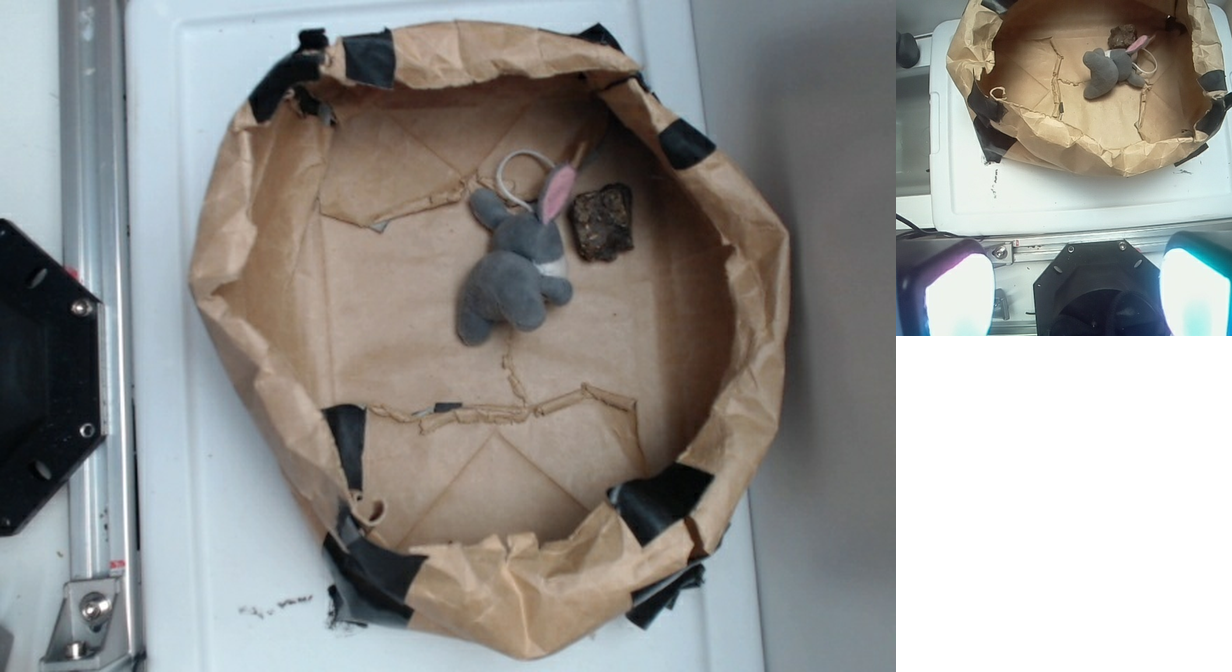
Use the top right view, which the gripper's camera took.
true distance the gray animal at (1107, 70) to the brown paper basin at (1087, 144) - 5 in
depth at point (910, 108) - 13 in
depth at the gray animal at (1107, 70) - 10 in
point (1023, 256) distance from point (1163, 239) - 7 in
depth to point (1163, 239) - 11 in
camera proximity the brown paper basin at (1087, 144) vs point (1038, 234) - the brown paper basin at (1087, 144)
point (1020, 268) distance to camera - 11 in
Euclidean point (1168, 61)–point (1038, 234) - 11 in
